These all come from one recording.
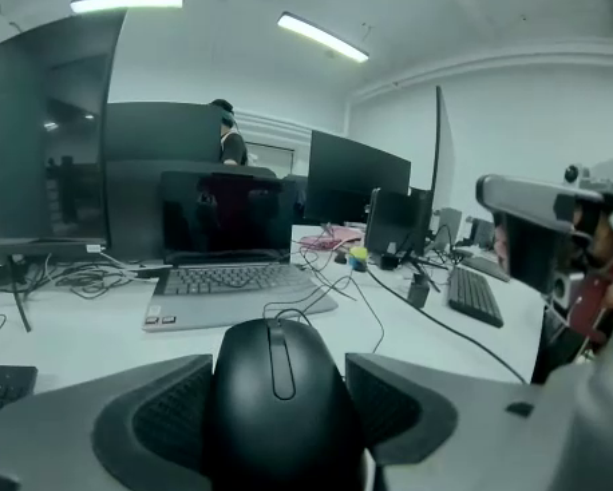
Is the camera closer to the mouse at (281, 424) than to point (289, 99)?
yes
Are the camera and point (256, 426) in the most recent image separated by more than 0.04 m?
yes
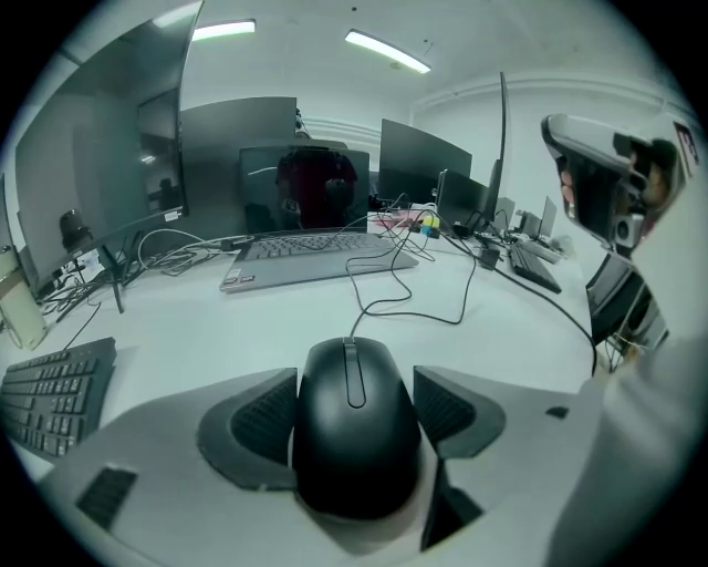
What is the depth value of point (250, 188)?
0.309 m
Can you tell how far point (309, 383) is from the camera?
0.094 m
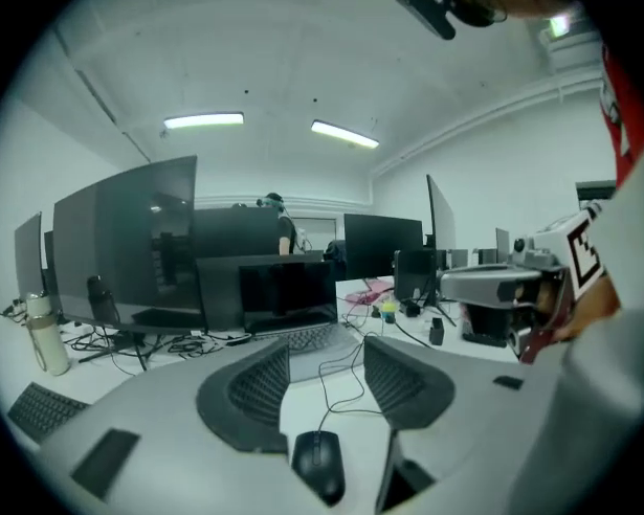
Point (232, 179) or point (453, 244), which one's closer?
point (453, 244)
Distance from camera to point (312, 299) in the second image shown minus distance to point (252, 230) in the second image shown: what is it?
-0.149 m
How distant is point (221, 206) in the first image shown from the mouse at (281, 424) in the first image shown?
0.433 m
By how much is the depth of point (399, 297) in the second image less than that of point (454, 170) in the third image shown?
1.535 m
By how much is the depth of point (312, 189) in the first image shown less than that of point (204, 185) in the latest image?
1.875 m
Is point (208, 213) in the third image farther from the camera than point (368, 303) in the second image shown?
yes
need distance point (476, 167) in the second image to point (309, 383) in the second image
2.953 m
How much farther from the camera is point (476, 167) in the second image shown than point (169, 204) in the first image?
1.399 m
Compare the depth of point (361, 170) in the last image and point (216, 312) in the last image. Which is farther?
point (361, 170) in the last image
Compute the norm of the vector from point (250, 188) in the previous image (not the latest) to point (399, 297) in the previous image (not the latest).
0.387 m
